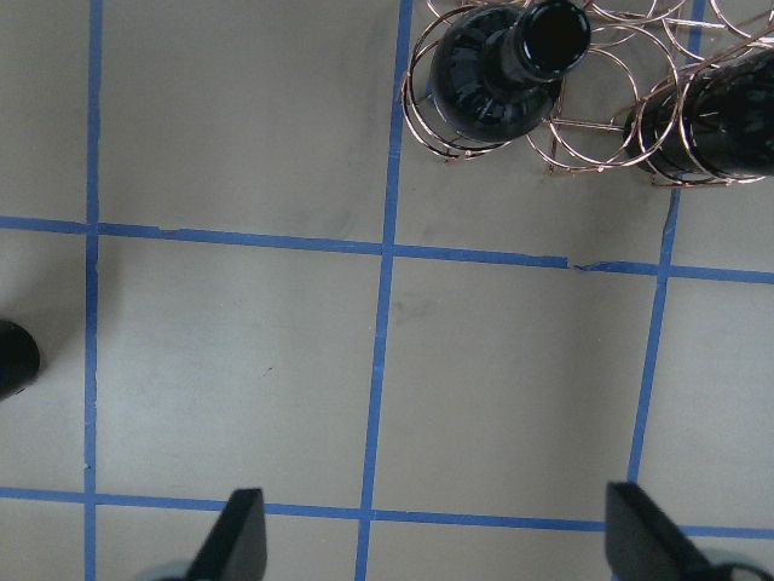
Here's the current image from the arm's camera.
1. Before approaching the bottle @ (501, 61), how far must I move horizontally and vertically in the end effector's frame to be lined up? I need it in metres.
0.035 metres to the right, 0.149 metres up.
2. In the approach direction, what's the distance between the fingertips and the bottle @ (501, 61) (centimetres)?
9.2 centimetres.
